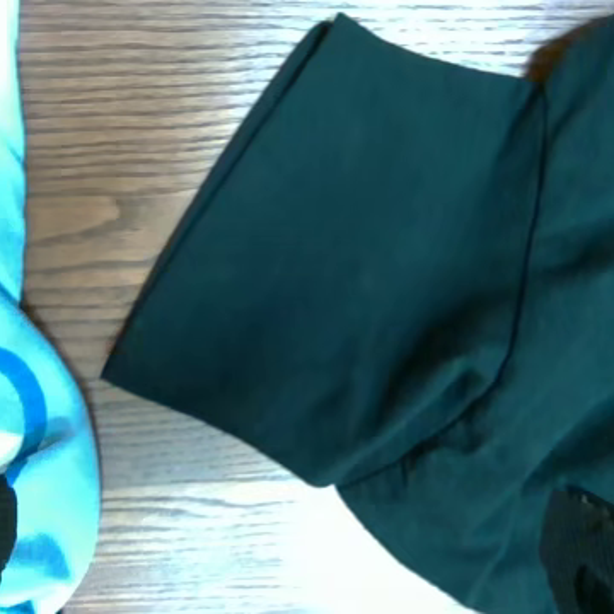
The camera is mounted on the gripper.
1. Would the hand remain short of the cloth located at (481, 304) following a 17 cm forward move along its axis? (Y/N)
N
2. How far laterally do the gripper fingers have to travel to be aligned with the cloth located at (481, 304)? Report lengths in cm.
right: 7.7
